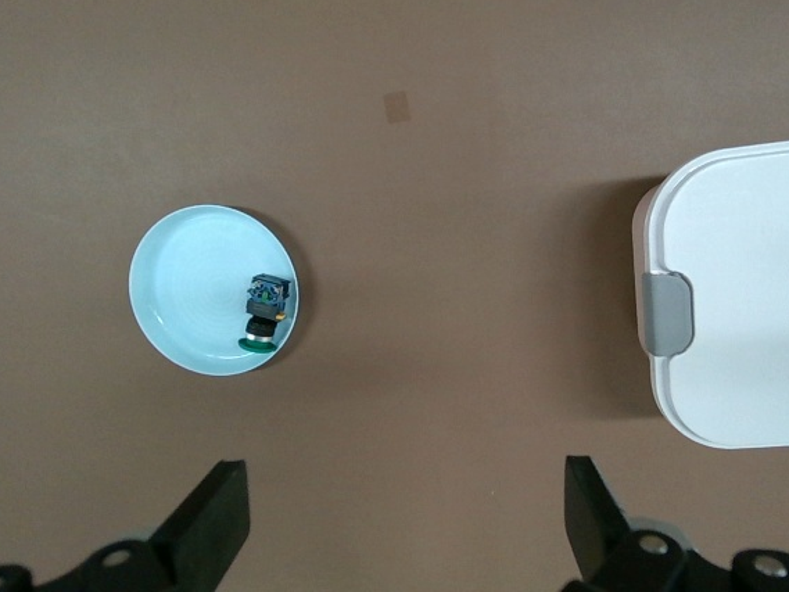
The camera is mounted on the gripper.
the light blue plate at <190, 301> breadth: 0.19 metres.
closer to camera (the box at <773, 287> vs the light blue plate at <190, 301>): The box.
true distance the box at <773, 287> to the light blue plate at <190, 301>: 0.56 metres.
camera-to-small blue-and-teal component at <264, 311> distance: 0.56 metres.
